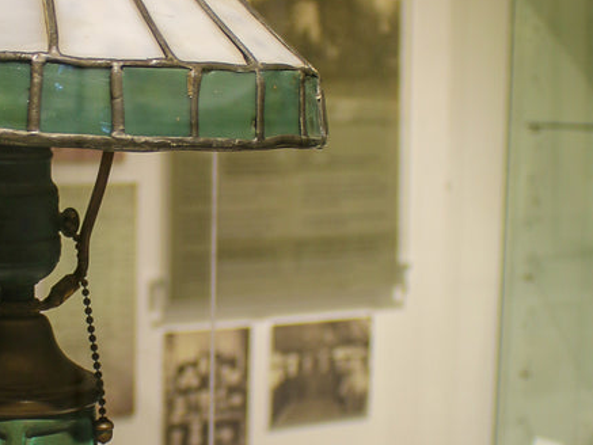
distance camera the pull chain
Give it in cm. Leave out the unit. 93.8
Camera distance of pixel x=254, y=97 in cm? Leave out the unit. 84.4
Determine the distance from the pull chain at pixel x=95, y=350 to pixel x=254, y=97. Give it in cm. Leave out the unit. 15.0
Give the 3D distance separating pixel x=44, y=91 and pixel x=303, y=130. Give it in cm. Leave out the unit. 12.0
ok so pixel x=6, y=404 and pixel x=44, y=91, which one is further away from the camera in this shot pixel x=6, y=404
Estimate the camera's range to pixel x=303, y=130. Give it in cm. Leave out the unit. 87.3
